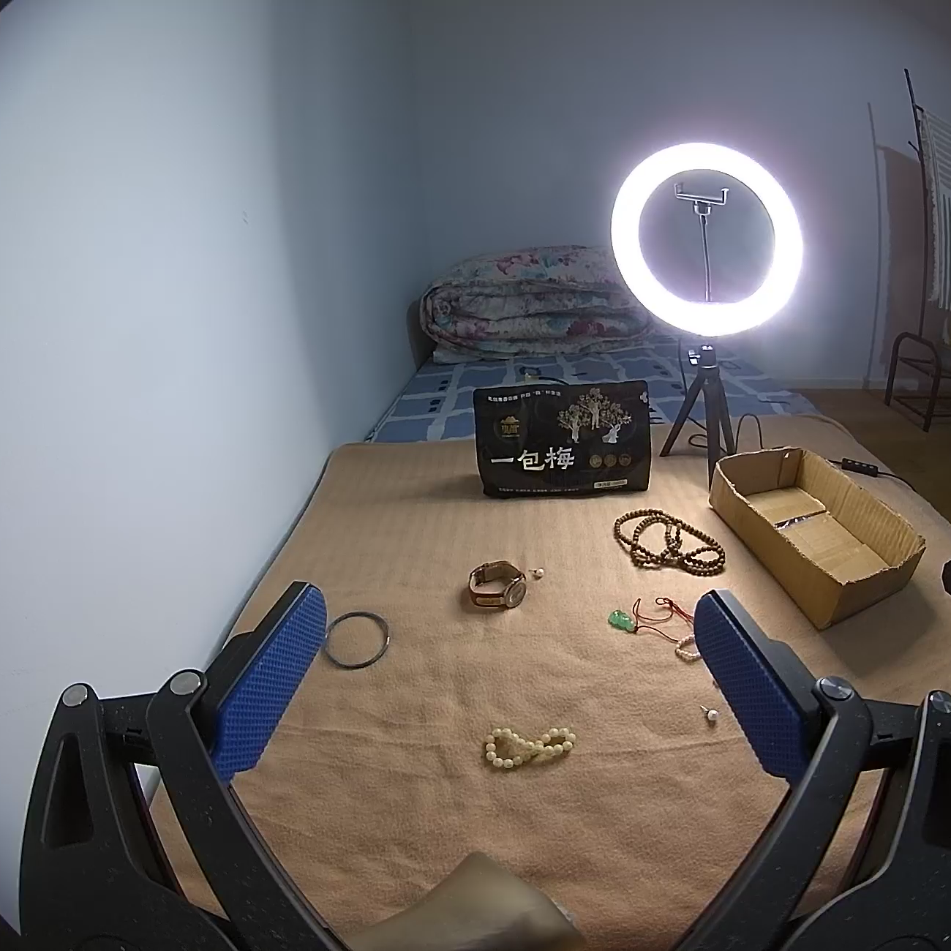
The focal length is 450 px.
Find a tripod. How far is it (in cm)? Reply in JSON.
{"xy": [709, 402], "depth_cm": 58.9}
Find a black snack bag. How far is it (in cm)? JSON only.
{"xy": [563, 450], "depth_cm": 60.8}
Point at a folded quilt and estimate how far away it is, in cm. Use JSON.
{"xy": [534, 304], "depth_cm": 129.1}
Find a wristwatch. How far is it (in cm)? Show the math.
Position in the image: (497, 586)
Edge pixels: (467, 585), (526, 585)
Apparent size = 526 - 467 = 59 px
Real size ≈ 6.3 cm
Depth = focal length × real size / apparent size = 450 × 6.3 / 59 = 48.1 cm
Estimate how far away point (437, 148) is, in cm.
134.9
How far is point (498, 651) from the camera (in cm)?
39.1
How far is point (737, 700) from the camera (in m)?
0.081
